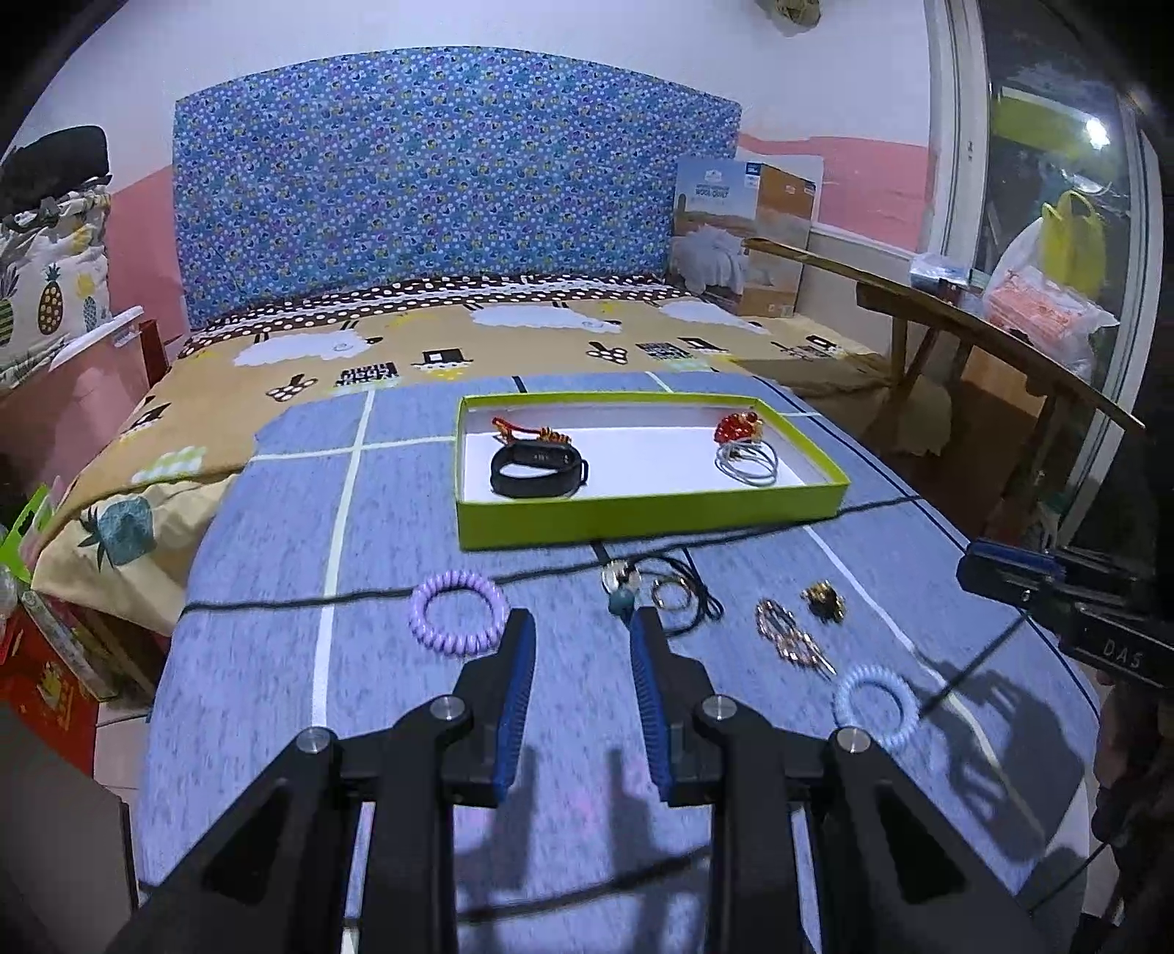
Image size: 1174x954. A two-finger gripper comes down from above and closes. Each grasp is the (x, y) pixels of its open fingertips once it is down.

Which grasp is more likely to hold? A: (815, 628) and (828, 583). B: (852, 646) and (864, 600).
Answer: A

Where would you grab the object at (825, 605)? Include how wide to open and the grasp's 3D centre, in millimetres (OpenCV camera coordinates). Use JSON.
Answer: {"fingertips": [[809, 636], [834, 578]], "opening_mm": 59, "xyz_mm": [142, 59, 233]}

